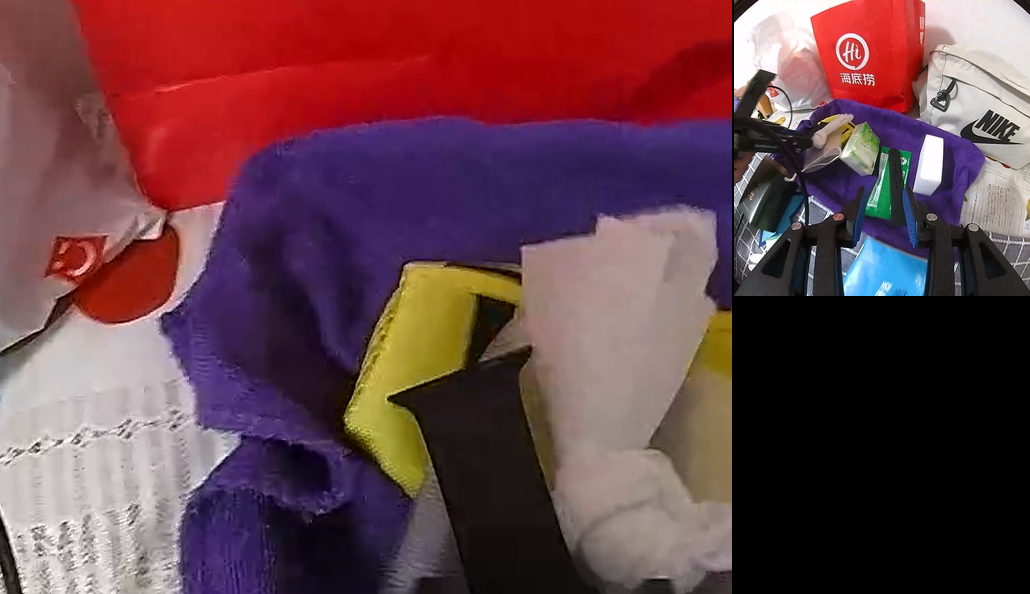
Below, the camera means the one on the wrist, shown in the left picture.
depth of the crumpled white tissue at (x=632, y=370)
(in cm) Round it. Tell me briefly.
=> I'd say 12 centimetres.
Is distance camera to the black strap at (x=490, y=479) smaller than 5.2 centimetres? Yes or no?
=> No.
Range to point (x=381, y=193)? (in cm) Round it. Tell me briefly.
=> Roughly 20 centimetres.
